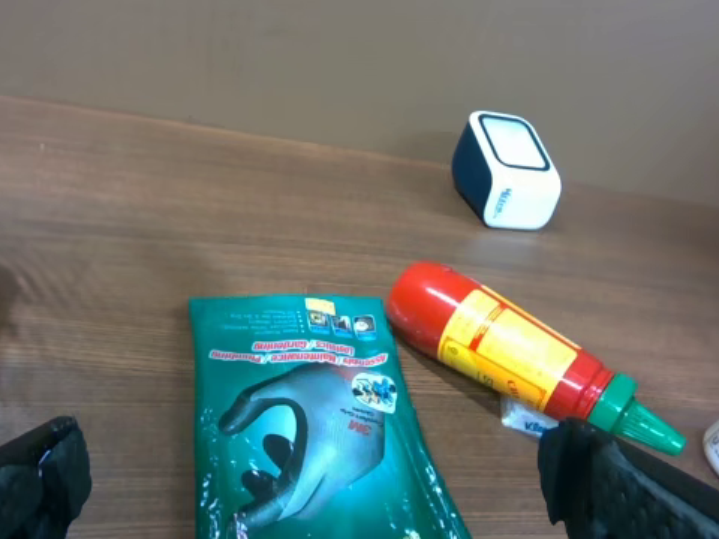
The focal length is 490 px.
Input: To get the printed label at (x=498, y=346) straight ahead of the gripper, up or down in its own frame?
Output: Down.
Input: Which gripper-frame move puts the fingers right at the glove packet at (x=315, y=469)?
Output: 0.4 cm left; 12.4 cm down; 10.4 cm forward.
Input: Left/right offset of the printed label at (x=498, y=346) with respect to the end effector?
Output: 10.7 cm right.
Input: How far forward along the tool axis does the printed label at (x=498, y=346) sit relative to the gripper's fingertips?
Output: About 17.6 cm.
